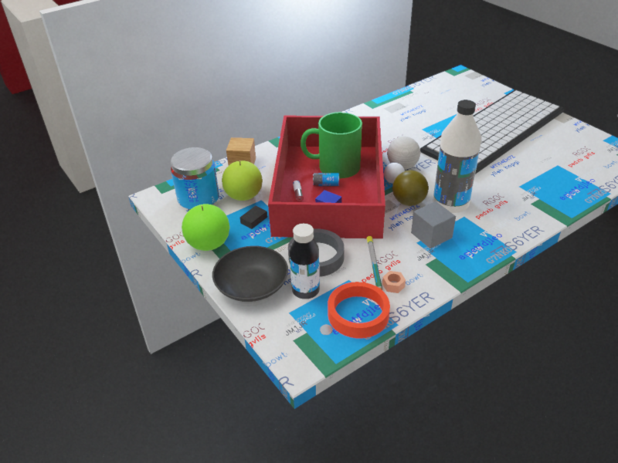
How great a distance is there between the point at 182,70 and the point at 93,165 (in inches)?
11.44

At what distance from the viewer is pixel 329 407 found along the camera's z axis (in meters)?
1.619

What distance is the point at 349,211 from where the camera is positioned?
1030mm

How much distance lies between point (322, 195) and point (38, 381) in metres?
1.101

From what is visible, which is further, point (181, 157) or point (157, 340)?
point (157, 340)

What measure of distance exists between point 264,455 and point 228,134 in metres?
0.818

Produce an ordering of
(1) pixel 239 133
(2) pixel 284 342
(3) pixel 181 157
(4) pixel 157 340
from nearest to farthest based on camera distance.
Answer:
(2) pixel 284 342 < (3) pixel 181 157 < (1) pixel 239 133 < (4) pixel 157 340

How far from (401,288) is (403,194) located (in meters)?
0.207

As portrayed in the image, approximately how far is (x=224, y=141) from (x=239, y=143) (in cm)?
30.6

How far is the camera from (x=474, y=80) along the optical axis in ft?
4.957

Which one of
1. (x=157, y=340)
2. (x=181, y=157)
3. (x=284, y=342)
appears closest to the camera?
(x=284, y=342)

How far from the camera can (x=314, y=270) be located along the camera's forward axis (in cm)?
92.7

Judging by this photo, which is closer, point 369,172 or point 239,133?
point 369,172

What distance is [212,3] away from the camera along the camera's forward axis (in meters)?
1.301

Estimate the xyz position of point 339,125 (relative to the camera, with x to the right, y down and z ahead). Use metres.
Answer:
(0.062, -0.215, 1.216)

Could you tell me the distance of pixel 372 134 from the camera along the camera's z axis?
1266 mm

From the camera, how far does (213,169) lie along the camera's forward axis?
111.2 cm

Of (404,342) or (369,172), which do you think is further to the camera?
(404,342)

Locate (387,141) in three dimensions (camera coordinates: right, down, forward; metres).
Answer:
(0.171, -0.196, 1.307)

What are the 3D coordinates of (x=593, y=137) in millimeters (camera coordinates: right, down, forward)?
(615, -203, 1297)

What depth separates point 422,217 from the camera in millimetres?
1027

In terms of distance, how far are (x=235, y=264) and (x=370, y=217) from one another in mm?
245

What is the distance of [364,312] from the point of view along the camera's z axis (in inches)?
36.83
